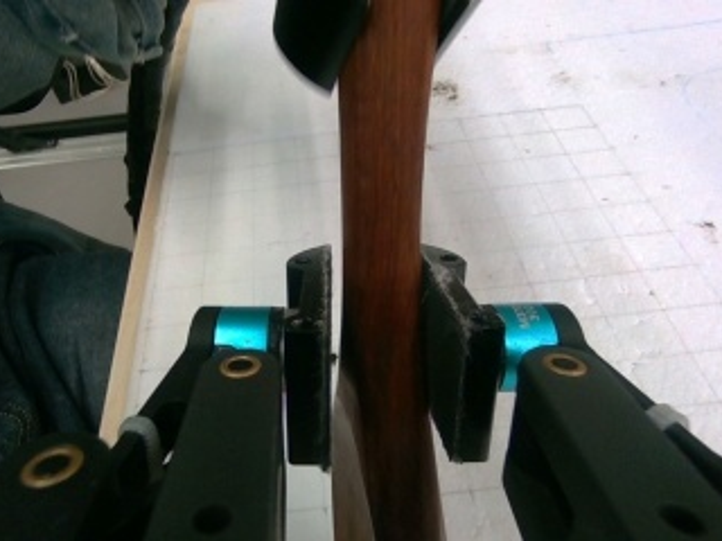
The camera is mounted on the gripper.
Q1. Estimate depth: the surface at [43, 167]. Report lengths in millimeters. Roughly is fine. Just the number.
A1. 1314

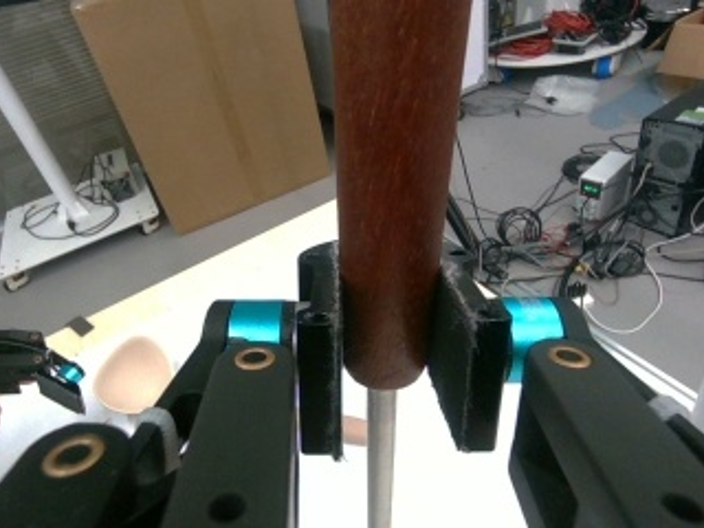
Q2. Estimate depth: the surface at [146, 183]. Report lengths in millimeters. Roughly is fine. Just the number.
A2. 2229

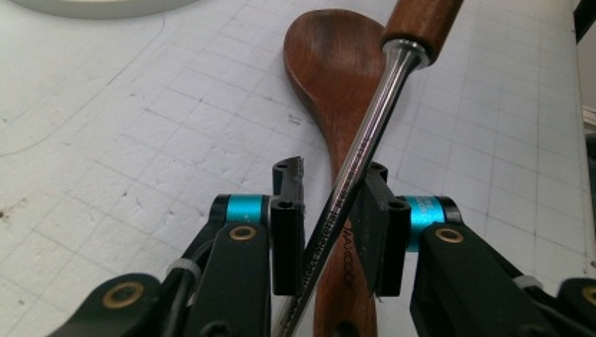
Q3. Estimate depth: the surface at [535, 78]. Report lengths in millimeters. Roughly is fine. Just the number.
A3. 215

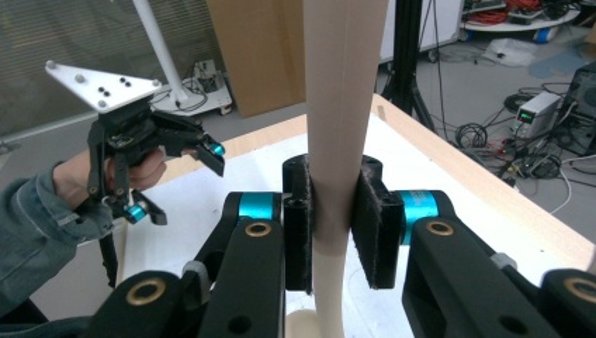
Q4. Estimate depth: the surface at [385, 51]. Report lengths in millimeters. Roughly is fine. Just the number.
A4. 2022

